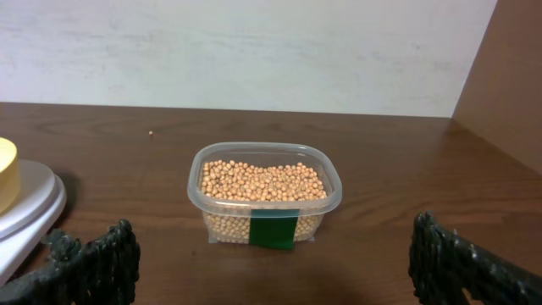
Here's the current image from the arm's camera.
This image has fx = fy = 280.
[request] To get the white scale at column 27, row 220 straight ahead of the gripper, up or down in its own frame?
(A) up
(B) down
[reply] (B) down
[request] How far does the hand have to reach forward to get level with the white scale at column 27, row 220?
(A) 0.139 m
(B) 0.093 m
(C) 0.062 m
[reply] (A) 0.139 m
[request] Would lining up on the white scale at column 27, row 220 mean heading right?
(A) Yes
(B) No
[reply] (B) No
